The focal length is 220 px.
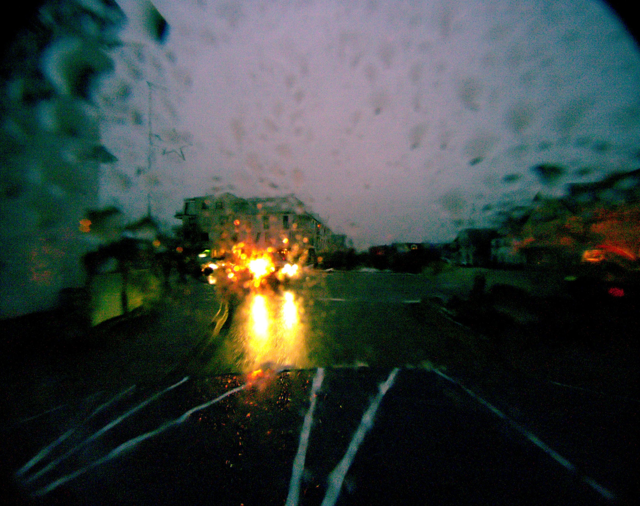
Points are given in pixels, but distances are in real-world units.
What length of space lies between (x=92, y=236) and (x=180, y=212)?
157 ft

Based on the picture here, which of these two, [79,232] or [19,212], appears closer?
[19,212]

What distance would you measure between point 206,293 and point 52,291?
13.3 feet

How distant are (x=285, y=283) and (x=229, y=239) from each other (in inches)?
1442

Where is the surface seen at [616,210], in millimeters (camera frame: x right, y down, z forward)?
(30853, -4694, 23444)

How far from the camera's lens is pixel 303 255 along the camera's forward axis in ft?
141

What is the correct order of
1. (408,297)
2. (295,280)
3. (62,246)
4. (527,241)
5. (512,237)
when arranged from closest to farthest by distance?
(62,246) → (408,297) → (295,280) → (527,241) → (512,237)

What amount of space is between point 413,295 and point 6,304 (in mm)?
10301

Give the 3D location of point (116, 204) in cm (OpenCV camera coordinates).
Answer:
(-766, -190, 840)

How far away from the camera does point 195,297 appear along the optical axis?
7950 millimetres

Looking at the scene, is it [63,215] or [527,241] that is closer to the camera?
[63,215]

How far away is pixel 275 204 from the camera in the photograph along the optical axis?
1721 inches

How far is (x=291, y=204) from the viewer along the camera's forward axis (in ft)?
142

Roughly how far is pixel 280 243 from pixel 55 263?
37.4 m

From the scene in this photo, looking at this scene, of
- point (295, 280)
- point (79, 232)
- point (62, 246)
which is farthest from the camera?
point (295, 280)

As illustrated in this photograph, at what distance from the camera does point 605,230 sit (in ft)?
84.0

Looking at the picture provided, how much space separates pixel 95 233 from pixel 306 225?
118 feet

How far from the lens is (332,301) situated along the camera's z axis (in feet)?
24.8

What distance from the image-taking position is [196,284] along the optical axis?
1137 centimetres

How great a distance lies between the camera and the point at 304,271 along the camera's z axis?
1872 centimetres

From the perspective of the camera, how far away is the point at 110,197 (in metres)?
5.84

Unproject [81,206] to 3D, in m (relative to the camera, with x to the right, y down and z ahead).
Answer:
(-5.79, -1.19, 5.43)

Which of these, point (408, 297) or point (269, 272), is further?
point (269, 272)
